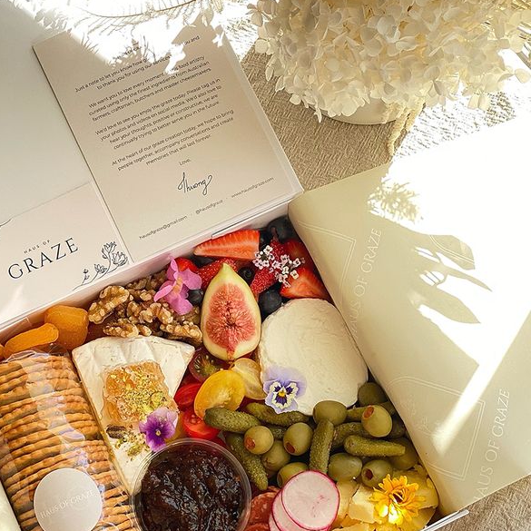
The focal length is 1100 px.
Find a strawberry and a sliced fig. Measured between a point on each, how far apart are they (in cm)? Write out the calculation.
Strawberry: at (231, 245), depth ~ 65.4 cm
Sliced fig: at (230, 316), depth ~ 64.8 cm
Gap in the image plane ~ 4.2 cm
Depth gap = 65.4 - 64.8 = 0.6 cm
Distance = sqrt(gap in the image plane**2 + depth gap**2) = sqrt(4.2**2 + 0.6**2) = 4.2 cm
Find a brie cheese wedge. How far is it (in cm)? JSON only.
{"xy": [124, 357], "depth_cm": 64.1}
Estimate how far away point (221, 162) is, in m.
0.64
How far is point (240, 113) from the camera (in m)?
0.65
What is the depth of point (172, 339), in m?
0.66
